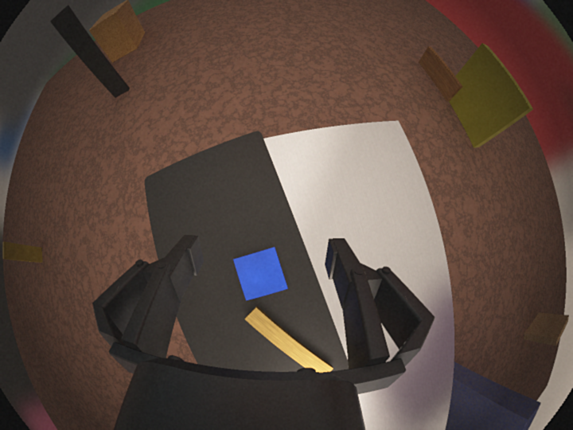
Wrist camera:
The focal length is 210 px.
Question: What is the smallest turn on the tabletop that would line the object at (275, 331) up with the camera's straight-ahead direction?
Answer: 51 deg.

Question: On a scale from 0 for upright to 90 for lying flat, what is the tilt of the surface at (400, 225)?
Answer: 90 deg.

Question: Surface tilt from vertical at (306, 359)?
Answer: 90 deg.

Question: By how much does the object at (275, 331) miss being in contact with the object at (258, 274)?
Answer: 17 mm.

